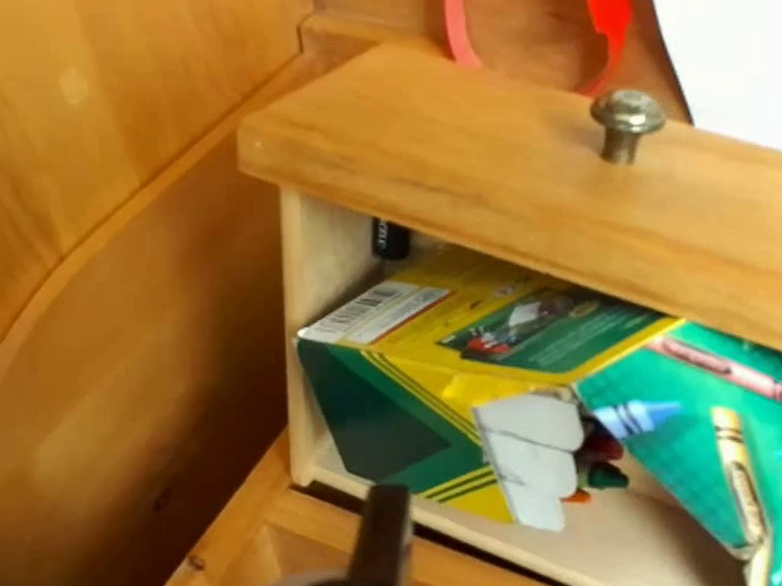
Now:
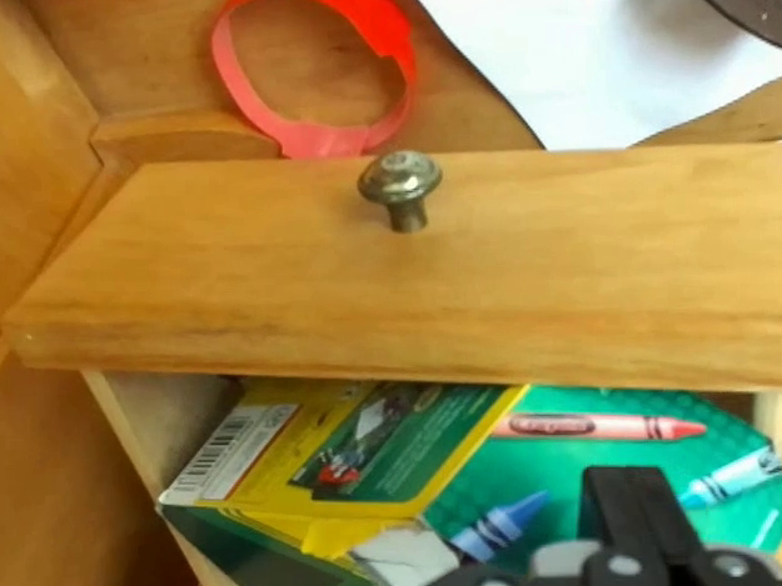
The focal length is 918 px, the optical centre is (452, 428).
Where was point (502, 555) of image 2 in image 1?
[633, 438]
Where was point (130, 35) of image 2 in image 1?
out of view
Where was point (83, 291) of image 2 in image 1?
[318, 120]
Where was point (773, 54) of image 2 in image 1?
out of view
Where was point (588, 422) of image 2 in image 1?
[727, 366]
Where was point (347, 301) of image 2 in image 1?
[552, 198]
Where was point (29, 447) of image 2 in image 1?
[161, 271]
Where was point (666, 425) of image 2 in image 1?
out of view
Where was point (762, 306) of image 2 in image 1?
out of view
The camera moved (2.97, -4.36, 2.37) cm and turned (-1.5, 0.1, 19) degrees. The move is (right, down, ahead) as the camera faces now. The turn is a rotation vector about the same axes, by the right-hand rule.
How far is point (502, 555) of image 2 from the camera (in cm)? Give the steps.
Same point in image 1: (633, 438)
Lens distortion: small
Corrected for the turn = (633, 438) rotated by (1.5, -0.1, -19) degrees = (621, 355)
Shift in y = 355 - 555 = -200 px
Pixels from centre = 355 - 428 = -73 px
Depth = (focal length * move down - pixels from centre * move ahead) / shift = (918 * (-4.36) - (-73) * 2.37) / (-200) = (-4002.48 - (-173.01)) / (-200) = -3829.47 / (-200) = 19.1 cm
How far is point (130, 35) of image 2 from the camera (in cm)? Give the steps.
Same point in image 1: out of view, so can't triangulate
Depth ≈ 41.2 cm
